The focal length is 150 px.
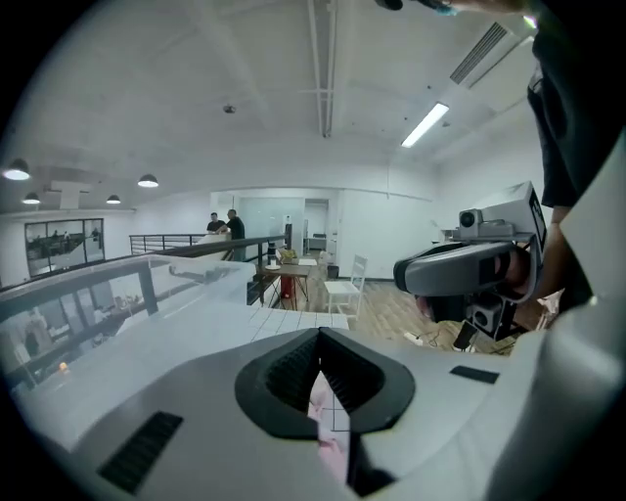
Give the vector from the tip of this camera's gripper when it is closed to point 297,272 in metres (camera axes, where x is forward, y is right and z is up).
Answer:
(1.266, -0.168, -0.126)

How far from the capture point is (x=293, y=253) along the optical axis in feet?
7.038

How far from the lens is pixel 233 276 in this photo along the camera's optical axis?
0.800 feet

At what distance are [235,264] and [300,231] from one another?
495.4cm

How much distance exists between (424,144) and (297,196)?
3955mm

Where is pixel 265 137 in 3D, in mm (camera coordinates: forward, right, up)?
(2880, -1170, 2761)

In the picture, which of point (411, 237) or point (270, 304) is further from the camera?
point (411, 237)

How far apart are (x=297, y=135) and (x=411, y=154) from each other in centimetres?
273.7

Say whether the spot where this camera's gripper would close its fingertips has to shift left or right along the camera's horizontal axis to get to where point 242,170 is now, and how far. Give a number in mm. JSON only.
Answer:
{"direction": "left", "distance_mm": 1746}

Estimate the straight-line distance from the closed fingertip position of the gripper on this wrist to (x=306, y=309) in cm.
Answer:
220.9

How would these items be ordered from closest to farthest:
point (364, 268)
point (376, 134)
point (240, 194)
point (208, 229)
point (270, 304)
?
point (364, 268) → point (270, 304) → point (376, 134) → point (208, 229) → point (240, 194)

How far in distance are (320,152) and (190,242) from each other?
14.330ft

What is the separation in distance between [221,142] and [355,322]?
488.6 cm

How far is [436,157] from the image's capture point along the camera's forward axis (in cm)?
255.3

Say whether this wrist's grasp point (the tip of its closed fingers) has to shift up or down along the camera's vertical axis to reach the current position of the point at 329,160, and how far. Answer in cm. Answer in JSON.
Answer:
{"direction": "up", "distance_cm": 211.4}

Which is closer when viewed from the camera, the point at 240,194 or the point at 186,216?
the point at 186,216

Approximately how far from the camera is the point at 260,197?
4.974 m

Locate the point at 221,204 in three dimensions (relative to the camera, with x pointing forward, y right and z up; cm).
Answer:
(411.8, -296.9, 158.0)

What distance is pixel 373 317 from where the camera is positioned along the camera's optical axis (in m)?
1.840

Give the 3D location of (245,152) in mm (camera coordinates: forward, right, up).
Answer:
(2952, -1654, 2441)

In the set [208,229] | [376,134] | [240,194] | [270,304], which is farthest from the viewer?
[240,194]

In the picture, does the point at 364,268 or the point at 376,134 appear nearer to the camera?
the point at 364,268

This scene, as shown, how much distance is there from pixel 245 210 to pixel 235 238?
2556 millimetres

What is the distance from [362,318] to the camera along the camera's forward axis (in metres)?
1.836

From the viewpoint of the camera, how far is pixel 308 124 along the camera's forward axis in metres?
2.626

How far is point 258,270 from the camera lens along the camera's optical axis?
1369 mm

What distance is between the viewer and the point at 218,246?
98.4cm
